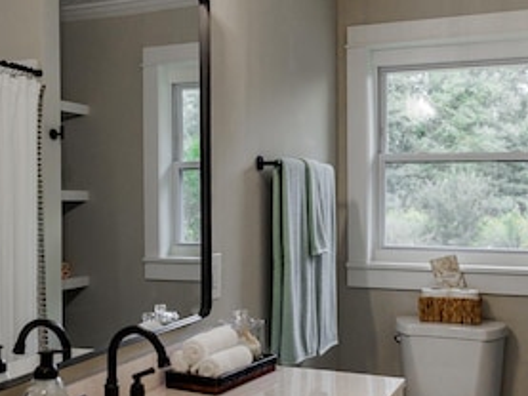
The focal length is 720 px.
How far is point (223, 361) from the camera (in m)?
1.738
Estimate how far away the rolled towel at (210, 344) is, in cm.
179.6
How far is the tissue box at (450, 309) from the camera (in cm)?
304.1
